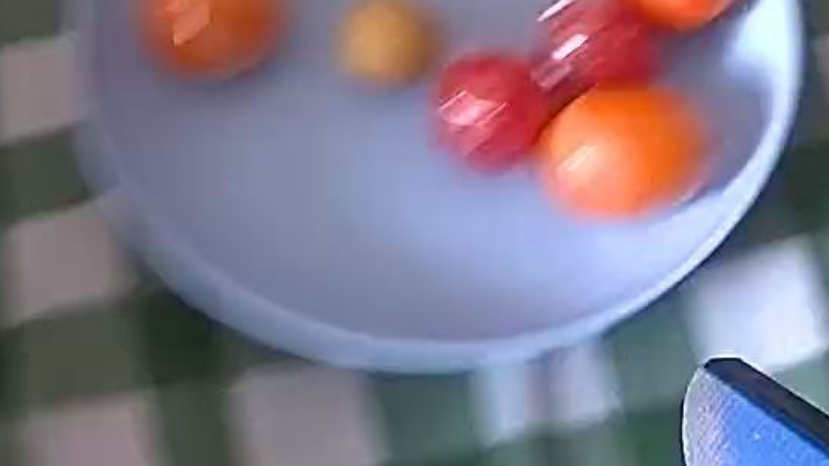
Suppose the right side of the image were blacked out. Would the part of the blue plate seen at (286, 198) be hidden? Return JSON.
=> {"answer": "no"}
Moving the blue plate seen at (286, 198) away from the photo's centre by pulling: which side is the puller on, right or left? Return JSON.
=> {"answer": "left"}
